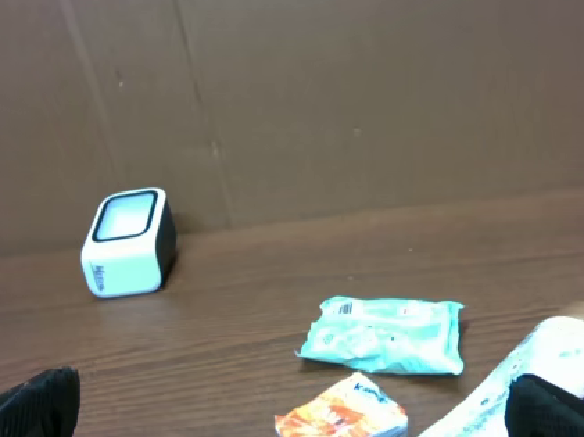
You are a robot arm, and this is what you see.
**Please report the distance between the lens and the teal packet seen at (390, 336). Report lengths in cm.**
About 34.9 centimeters from the camera.

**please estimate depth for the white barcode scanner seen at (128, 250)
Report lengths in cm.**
I'd estimate 51.5 centimeters.

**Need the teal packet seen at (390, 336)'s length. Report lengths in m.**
About 0.117 meters.

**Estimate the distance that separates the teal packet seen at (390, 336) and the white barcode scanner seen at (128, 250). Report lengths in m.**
I'd say 0.318 meters.

